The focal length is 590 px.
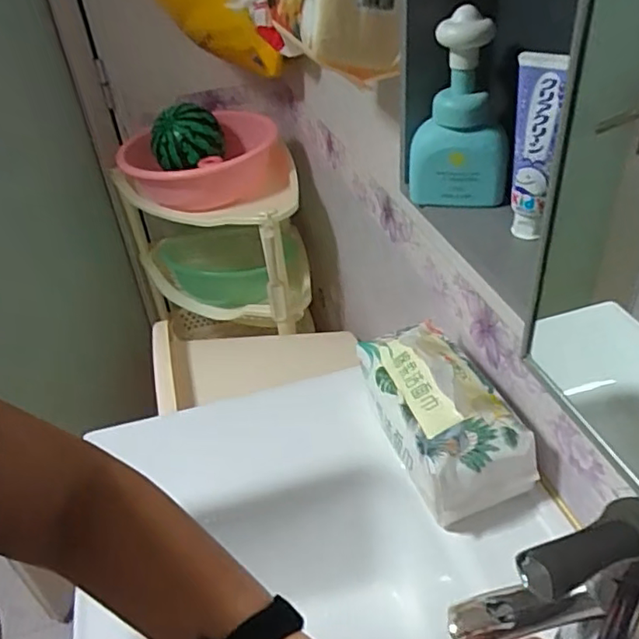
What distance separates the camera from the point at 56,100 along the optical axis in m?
1.409

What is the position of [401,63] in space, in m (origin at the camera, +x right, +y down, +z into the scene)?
(0.080, -0.249, 0.576)

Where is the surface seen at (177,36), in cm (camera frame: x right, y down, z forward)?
(-31.1, -62.2, 130.1)

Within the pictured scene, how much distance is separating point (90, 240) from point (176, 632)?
1.388 metres

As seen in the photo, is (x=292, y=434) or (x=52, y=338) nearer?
(x=292, y=434)

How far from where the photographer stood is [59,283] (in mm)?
1644

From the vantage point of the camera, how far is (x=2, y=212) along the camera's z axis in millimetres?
1700

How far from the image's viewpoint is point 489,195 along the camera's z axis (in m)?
0.505

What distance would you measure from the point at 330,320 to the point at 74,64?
818mm

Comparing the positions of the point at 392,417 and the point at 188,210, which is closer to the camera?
the point at 392,417

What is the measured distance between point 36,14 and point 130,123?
287 millimetres

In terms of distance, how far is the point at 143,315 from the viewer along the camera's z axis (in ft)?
5.186

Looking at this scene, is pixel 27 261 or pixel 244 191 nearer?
pixel 244 191

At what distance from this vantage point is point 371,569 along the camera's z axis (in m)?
0.630

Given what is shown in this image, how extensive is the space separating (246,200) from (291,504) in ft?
2.366

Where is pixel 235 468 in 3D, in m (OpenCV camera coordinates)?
(-0.097, 0.172, 0.685)

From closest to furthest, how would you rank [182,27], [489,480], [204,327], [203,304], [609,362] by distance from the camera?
1. [489,480]
2. [609,362]
3. [182,27]
4. [203,304]
5. [204,327]

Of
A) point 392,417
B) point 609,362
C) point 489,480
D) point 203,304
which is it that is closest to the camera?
point 489,480

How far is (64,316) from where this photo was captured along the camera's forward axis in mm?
1645

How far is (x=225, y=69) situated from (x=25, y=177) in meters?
0.693

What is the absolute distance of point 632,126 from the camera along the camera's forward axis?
1.017 metres

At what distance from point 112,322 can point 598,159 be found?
48.52 inches

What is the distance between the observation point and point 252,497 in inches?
26.34
